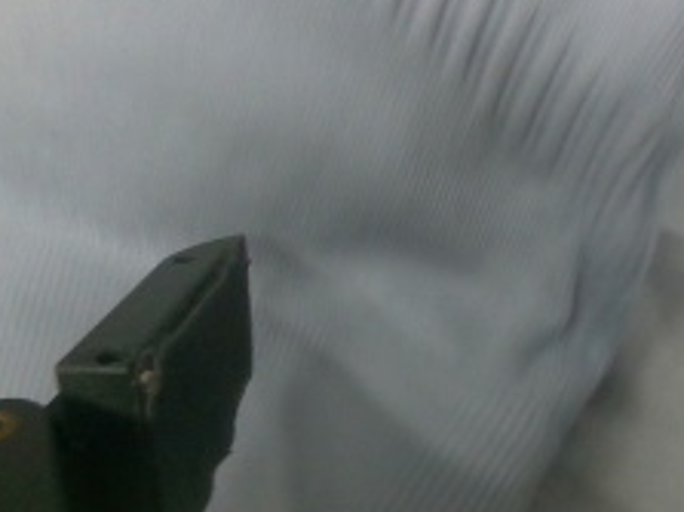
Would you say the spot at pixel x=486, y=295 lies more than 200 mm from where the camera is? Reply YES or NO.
NO
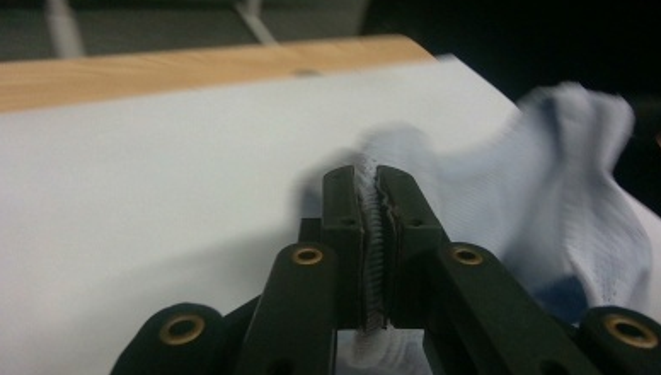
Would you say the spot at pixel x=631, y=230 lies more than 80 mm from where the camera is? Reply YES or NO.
YES
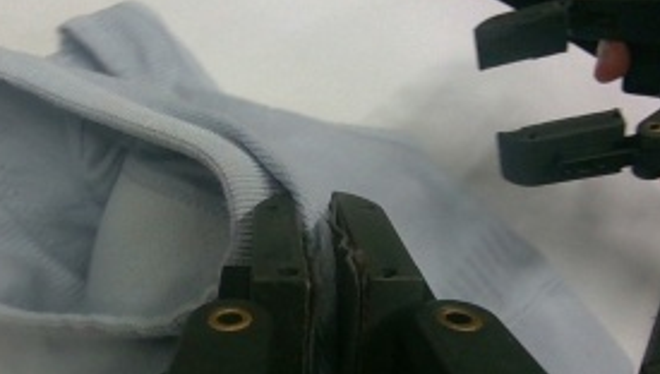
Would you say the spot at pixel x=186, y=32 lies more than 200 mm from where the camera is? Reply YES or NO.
YES
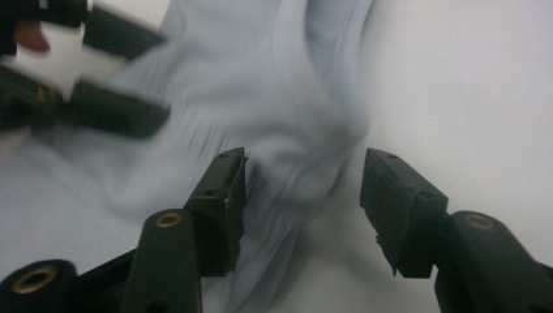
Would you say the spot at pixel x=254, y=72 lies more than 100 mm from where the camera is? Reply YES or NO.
YES
